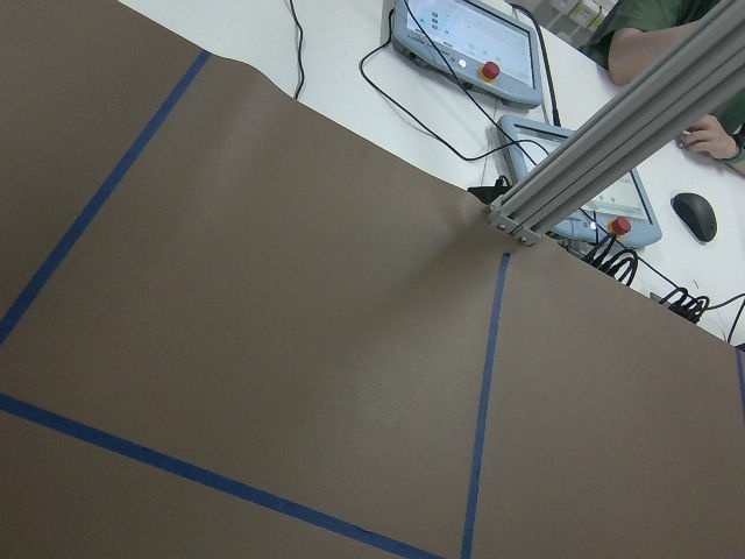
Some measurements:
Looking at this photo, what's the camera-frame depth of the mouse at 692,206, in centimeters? 104.2 cm
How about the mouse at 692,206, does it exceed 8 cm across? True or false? false
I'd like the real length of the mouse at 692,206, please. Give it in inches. 4.0 in
